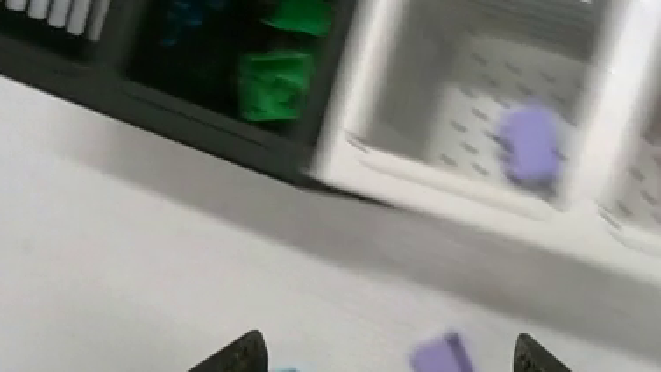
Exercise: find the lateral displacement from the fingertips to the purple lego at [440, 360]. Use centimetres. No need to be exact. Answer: Right by 2 centimetres.
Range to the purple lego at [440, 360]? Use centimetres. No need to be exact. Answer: 34 centimetres.
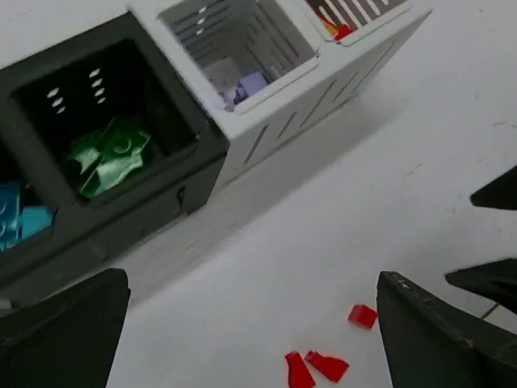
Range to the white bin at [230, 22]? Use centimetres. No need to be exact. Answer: 34 centimetres.
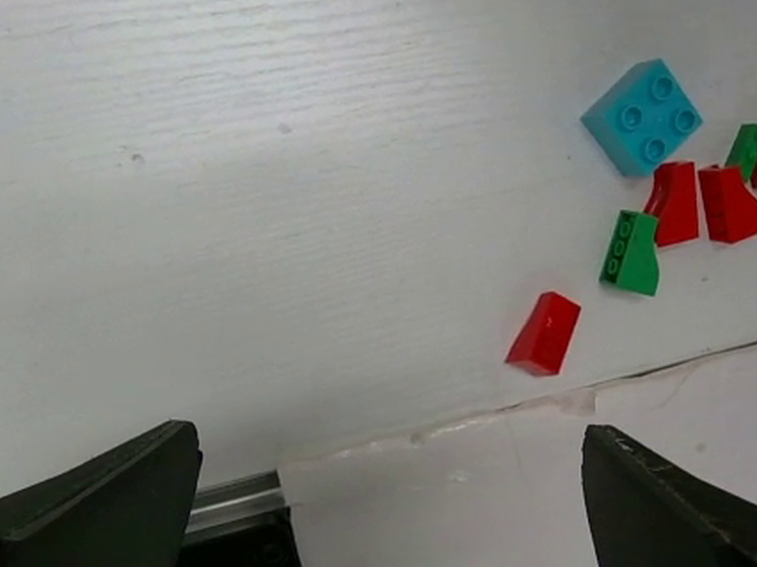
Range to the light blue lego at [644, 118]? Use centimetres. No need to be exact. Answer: 26 centimetres.
